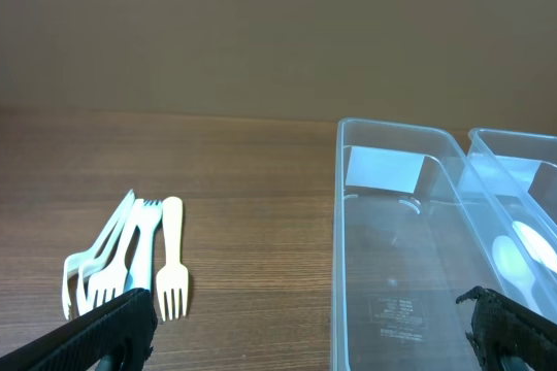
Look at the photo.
Prompt: The gripper must shift which way to line up with the white spoon at 513,267, left or right? Return JSON.
Response: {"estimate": "right"}

Prompt: how far ahead of the gripper tips is the white spoon at 513,267 along its axis
Report lengths in cm. Return JSON.
Response: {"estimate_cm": 16.1}

